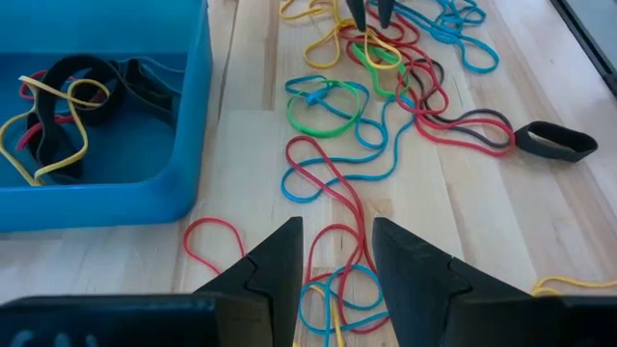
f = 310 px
Is the fingertip distance to the teal-blue bin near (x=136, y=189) shorter than 3 inches?
Answer:
no
